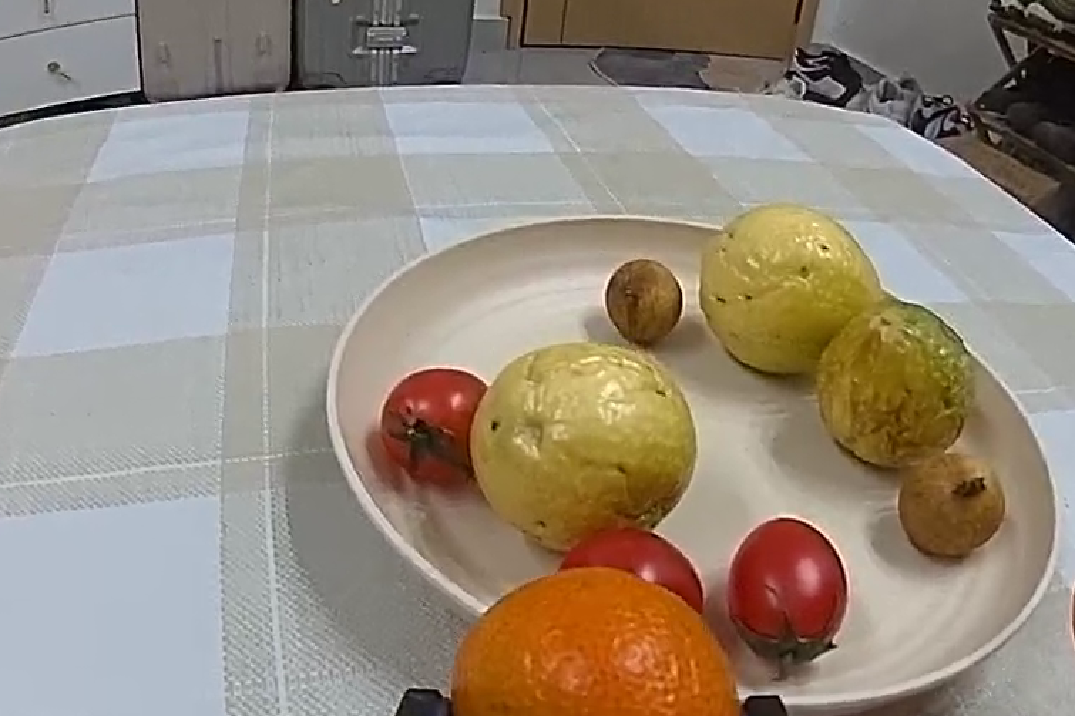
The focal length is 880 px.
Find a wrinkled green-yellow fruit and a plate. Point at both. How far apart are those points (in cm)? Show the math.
Wrinkled green-yellow fruit: at (585, 440), depth ≈ 21.3 cm
Plate: at (507, 292), depth ≈ 33.3 cm
Offset in the image plane ≈ 7.1 cm
Depth offset = 33.3 − 21.3 = 12.0 cm
Straight-line distance = √(offset in the image plane² + depth offset²) = √(7.1² + 12.0²) = 13.9 cm
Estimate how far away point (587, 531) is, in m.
0.223
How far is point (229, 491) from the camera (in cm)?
25.3
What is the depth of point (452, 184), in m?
0.434
